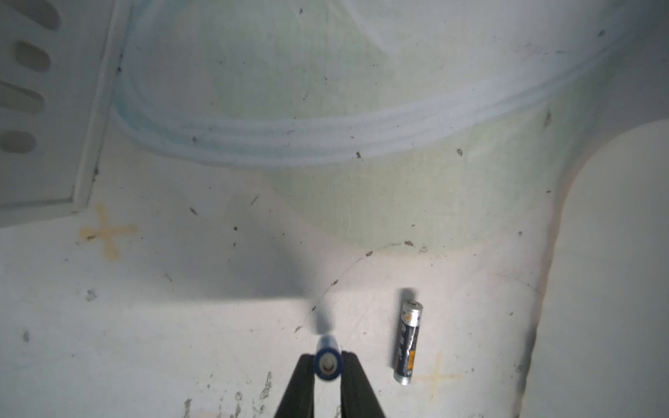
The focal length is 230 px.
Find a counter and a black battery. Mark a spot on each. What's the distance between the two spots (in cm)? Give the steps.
Counter: pixel (181, 326), depth ≈ 11.7 cm
Black battery: pixel (408, 343), depth ≈ 12.2 cm
Offset in the image plane ≈ 11.5 cm
Depth offset = 12.2 − 11.7 = 0.5 cm
Total distance = √(offset in the image plane² + depth offset²) = √(11.5² + 0.5²) = 11.5 cm
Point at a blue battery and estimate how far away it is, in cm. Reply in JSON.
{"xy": [328, 367], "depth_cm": 8.5}
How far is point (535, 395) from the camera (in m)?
0.132
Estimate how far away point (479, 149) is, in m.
0.114
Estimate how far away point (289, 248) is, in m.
0.115
